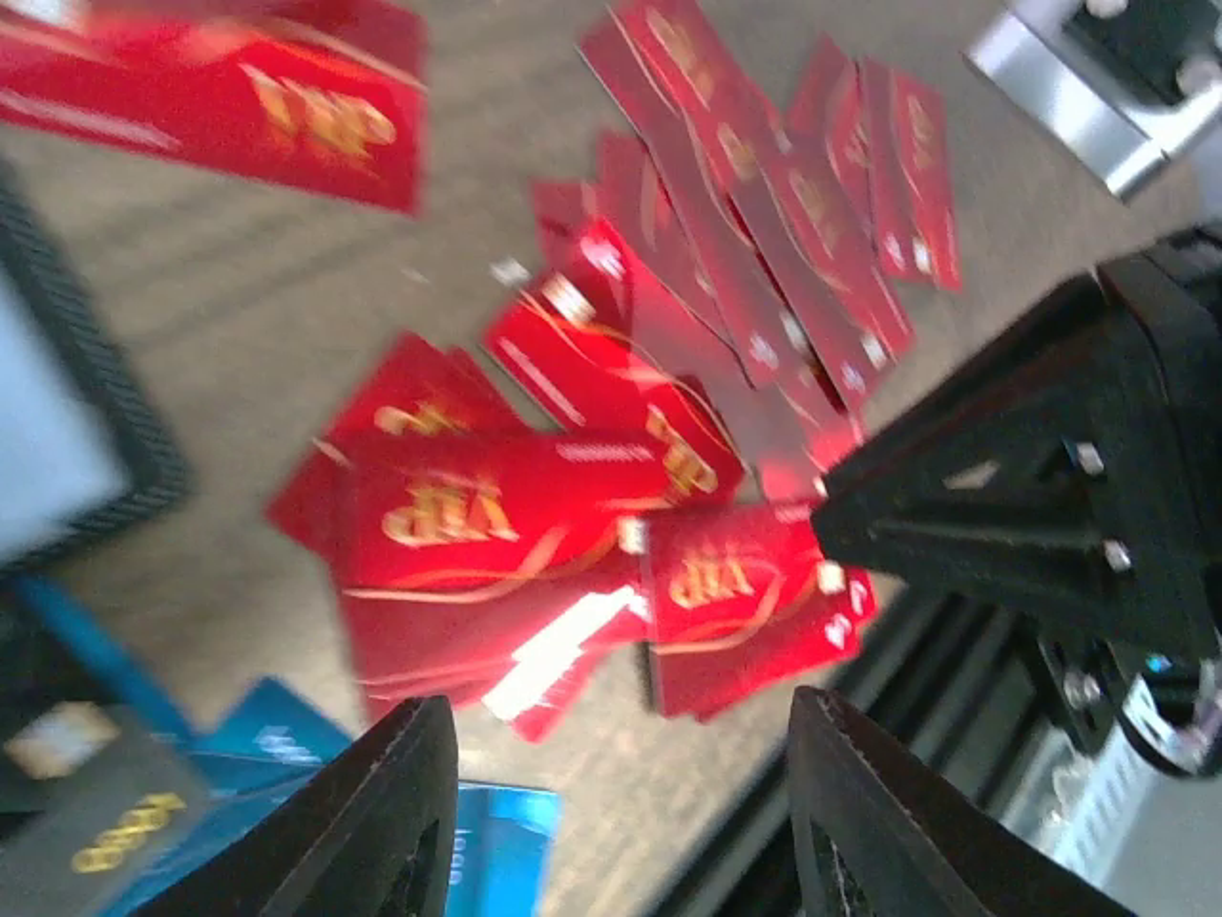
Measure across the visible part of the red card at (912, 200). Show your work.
Actual size ≈ 8.4 cm
Edges: (900, 74), (920, 277)
Size in pixels = √((920 − 900)² + (277 − 74)²) = 204 px
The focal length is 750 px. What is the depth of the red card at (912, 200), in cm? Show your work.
Distance from the camera = focal length × actual size / size in pixels = 750 × 8.4 / 204 = 30.9 cm
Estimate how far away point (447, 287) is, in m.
0.182
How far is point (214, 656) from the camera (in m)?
0.146
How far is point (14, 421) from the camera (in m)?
0.125
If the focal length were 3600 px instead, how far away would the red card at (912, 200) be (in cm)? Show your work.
Distance from the camera = focal length × actual size / size in pixels = 3600 × 8.4 / 204 = 148.2 cm
